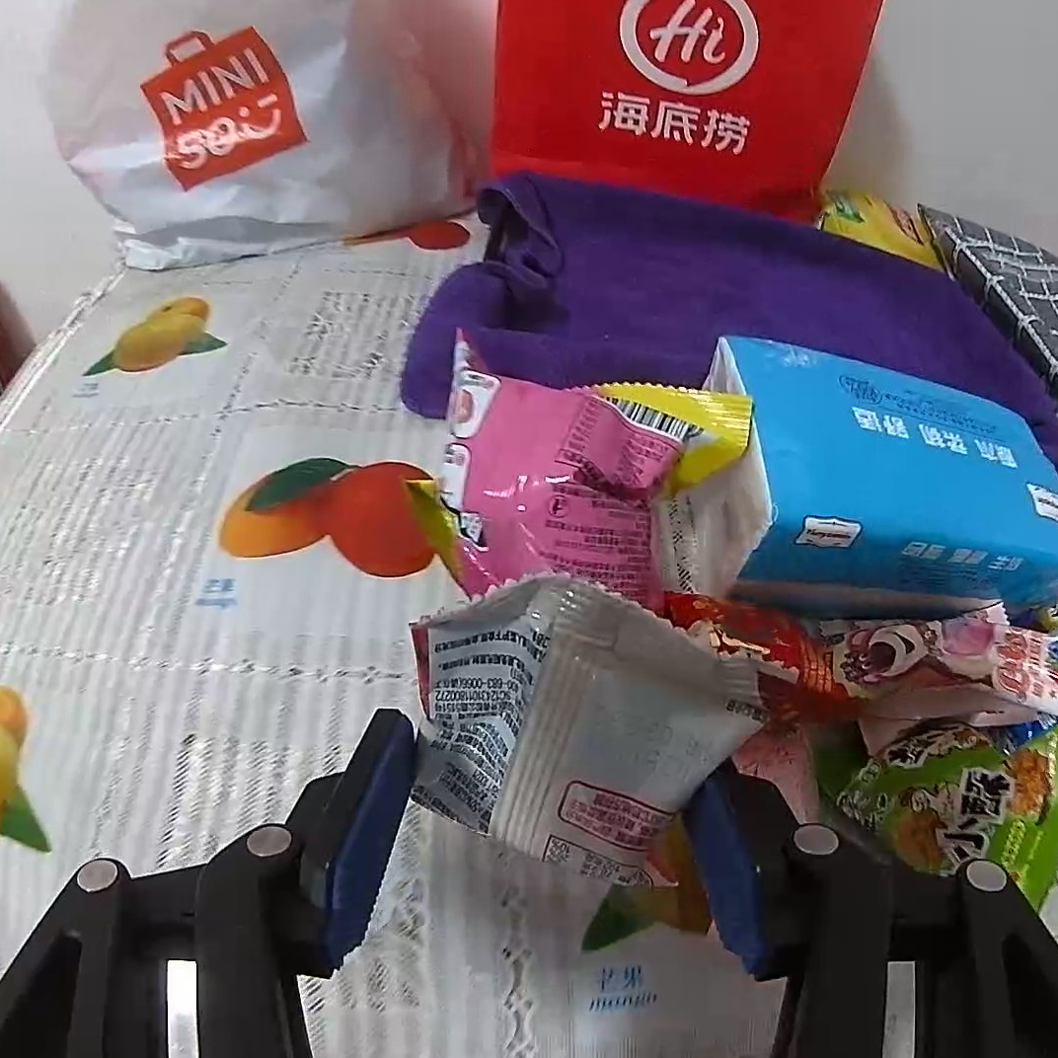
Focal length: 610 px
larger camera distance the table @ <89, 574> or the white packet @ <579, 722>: The table
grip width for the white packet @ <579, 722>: 5 centimetres
